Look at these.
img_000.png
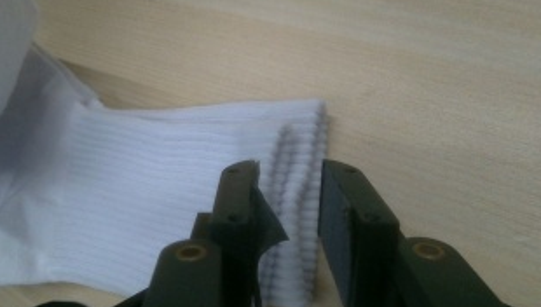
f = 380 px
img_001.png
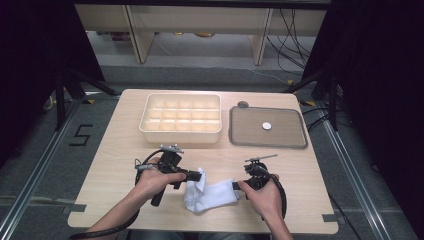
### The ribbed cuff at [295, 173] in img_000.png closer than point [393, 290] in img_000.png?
no

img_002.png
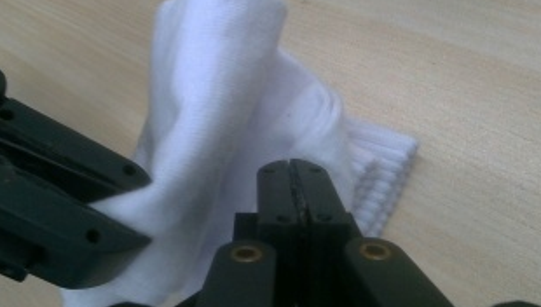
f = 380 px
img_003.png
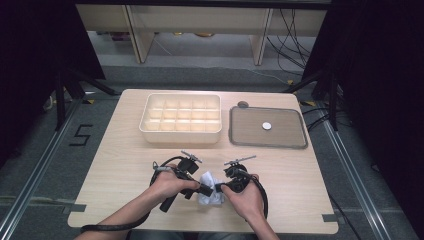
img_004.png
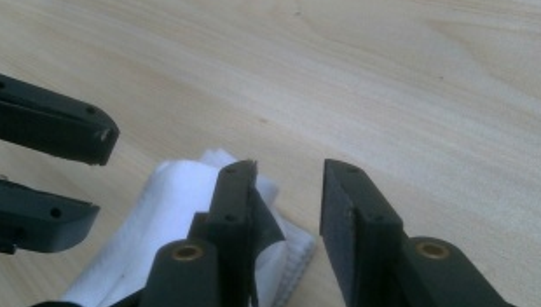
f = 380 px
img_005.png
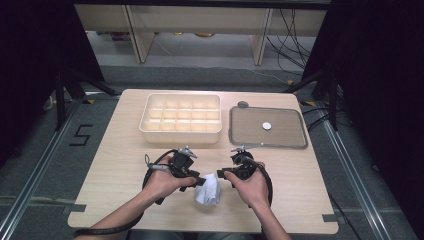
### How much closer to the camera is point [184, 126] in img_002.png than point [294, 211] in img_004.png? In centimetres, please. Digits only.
8.0

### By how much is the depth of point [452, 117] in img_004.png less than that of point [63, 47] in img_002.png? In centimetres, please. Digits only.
4.7

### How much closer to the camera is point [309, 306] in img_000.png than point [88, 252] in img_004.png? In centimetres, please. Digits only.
7.0

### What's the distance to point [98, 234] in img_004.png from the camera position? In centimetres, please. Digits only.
19.8

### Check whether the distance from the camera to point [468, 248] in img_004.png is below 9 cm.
no

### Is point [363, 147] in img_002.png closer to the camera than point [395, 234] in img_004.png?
no

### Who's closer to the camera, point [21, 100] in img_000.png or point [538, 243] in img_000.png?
point [538, 243] in img_000.png

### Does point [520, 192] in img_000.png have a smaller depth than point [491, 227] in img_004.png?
yes

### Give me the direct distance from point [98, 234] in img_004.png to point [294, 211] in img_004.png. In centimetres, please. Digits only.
11.0

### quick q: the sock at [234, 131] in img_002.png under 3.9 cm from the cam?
no

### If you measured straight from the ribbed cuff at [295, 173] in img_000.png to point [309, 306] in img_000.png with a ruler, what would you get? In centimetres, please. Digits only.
5.0

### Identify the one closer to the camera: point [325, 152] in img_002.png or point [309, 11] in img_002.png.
point [325, 152] in img_002.png

